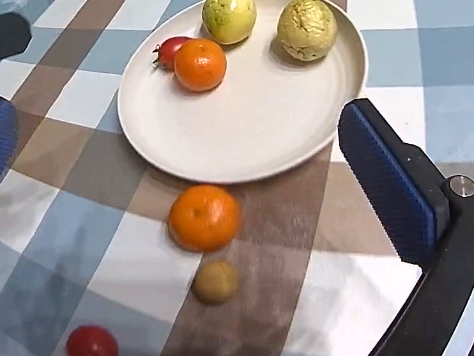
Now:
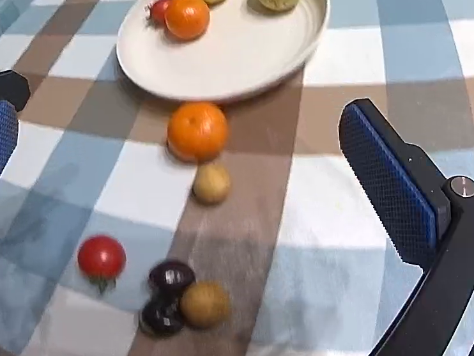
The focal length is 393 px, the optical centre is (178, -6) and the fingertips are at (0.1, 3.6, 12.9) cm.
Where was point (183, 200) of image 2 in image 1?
[183, 293]
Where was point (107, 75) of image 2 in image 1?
[108, 126]
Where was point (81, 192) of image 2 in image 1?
[74, 265]
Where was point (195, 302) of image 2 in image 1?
out of view
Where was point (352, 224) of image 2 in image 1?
[369, 331]
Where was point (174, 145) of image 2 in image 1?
[176, 233]
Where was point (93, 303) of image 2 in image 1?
out of view
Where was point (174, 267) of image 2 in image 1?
out of view
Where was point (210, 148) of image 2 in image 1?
[216, 241]
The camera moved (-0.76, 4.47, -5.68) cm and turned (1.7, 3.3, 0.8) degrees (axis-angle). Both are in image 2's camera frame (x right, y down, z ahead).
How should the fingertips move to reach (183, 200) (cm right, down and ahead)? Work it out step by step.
Same point in image 1: (183, 293)
Lens distortion: too large to triangulate
Depth ≈ 23.4 cm
Right of the camera ≈ 0.3 cm
Down from the camera ≈ 13.6 cm
From the fingertips = (right, down, depth) - fingertips = (0.3, 13.6, 23.4) - (0.1, 3.6, 12.9) = (0.2, 10.0, 10.5) cm
Between the fingers? no
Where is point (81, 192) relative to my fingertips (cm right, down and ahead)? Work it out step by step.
Same point in image 1: (74, 265)
Lens distortion: too large to triangulate
Depth ≈ 26.1 cm
Right of the camera ≈ -7.3 cm
Down from the camera ≈ 14.7 cm
From the fingertips = (right, down, depth) - fingertips = (-7.3, 14.7, 26.1) - (0.1, 3.6, 12.9) = (-7.4, 11.1, 13.2) cm
Between the fingers? no
